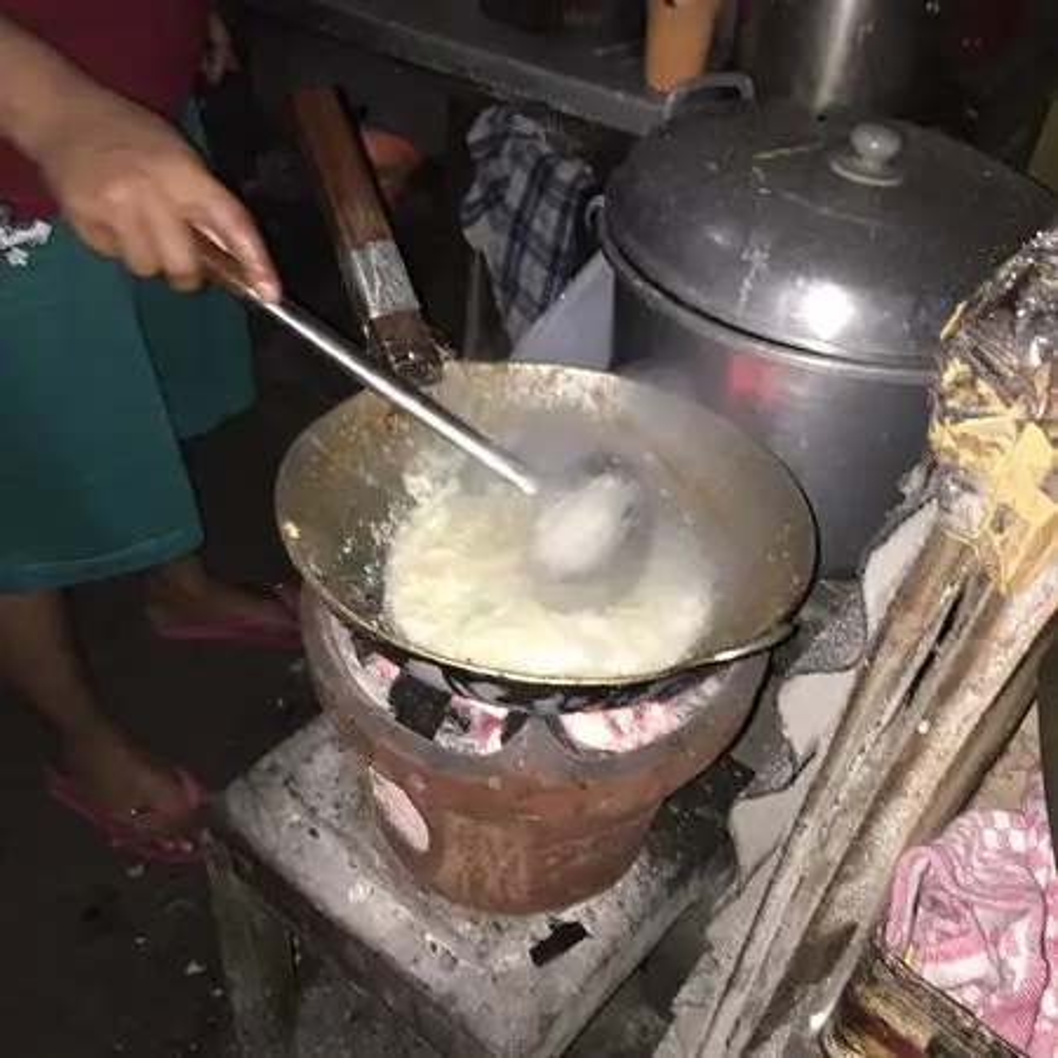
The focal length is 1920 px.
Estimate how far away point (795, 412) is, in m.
1.47
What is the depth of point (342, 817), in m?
1.47
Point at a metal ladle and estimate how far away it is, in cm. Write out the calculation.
Location: (565, 504)
Edge pixels: (198, 245), (640, 574)
Span in the image = √((640 - 198)² + (574 - 245)²) = 551 px
Physical span ≈ 38.2 cm
Distance = focal length × physical span / span in the image = 1920 × 38.2 / 551 = 133.1 cm
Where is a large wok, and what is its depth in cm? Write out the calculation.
Location: (633, 414)
Edge pixels: (299, 128), (765, 631)
Span in the image = √((765 - 299)² + (631 - 128)²) = 686 px
Physical span ≈ 48.7 cm
Distance = focal length × physical span / span in the image = 1920 × 48.7 / 686 = 136.3 cm
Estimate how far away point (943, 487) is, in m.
0.97
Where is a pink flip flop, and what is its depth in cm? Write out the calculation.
Location: (125, 824)
Edge pixels: (48, 793), (196, 849)
Span in the image = √((196 - 48)² + (849 - 793)²) = 158 px
Physical span ≈ 16.1 cm
Distance = focal length × physical span / span in the image = 1920 × 16.1 / 158 = 195.6 cm
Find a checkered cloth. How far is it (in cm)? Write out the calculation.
Location: (525, 215)
Edge pixels: (513, 106), (534, 320)
Span in the image = √((534 - 513)² + (320 - 106)²) = 215 px
Physical span ≈ 22.1 cm
Distance = focal length × physical span / span in the image = 1920 × 22.1 / 215 = 197.4 cm
